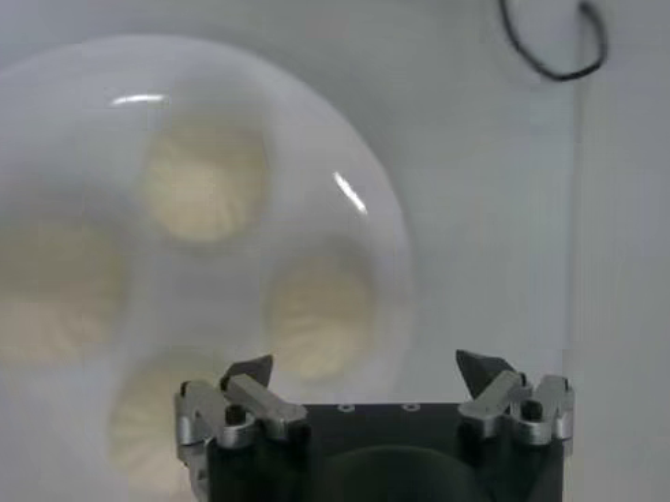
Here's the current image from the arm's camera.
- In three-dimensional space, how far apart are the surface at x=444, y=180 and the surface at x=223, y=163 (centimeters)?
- They're about 18.8 cm apart.
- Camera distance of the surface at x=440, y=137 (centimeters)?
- Looks like 38.9 cm.
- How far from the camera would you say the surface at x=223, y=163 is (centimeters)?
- About 30.8 cm.
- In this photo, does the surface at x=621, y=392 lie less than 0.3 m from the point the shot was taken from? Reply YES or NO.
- NO
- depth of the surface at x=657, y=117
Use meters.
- It's 0.512 m away.
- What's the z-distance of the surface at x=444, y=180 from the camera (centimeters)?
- 38.8 cm, roughly.
